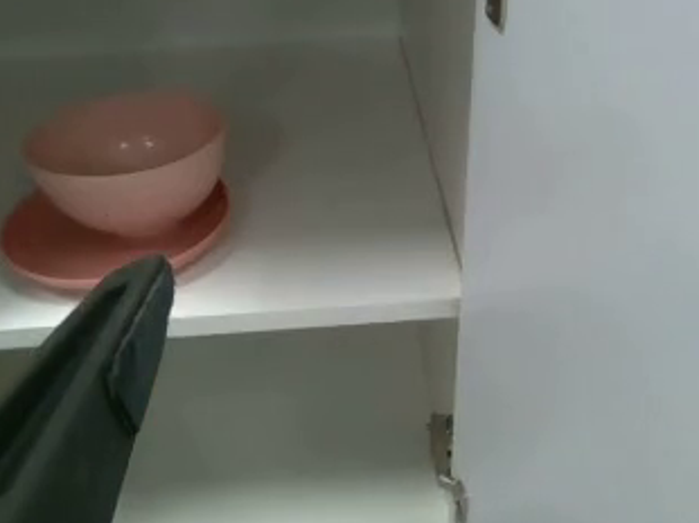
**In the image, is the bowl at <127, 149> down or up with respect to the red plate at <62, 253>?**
up

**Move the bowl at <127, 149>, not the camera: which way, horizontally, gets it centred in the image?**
right

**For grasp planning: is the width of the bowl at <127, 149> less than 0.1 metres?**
nope

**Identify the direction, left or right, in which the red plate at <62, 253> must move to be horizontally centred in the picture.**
right

